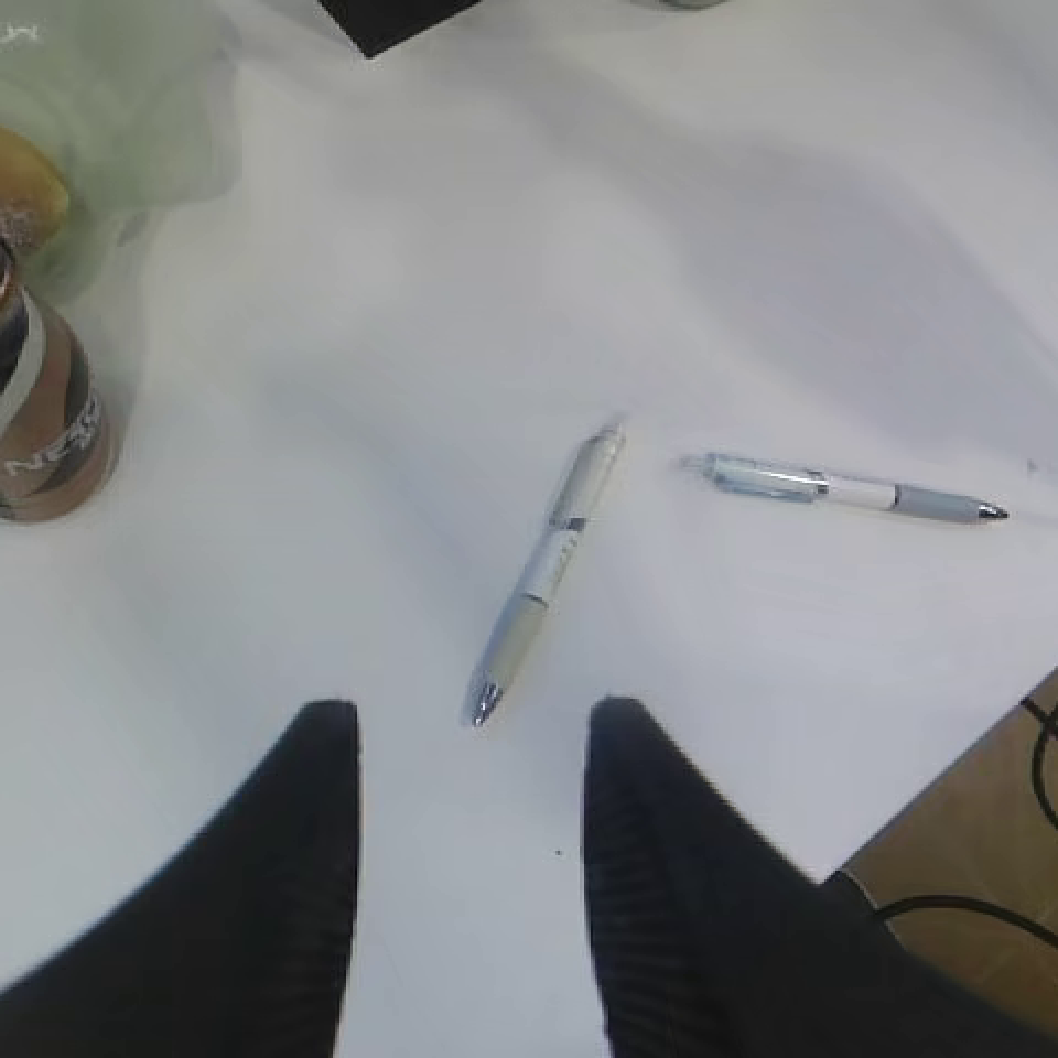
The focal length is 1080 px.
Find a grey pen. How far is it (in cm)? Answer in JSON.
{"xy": [583, 486], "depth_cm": 45.0}
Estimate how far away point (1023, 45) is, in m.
0.595
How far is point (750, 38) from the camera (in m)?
0.563
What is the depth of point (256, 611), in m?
0.419
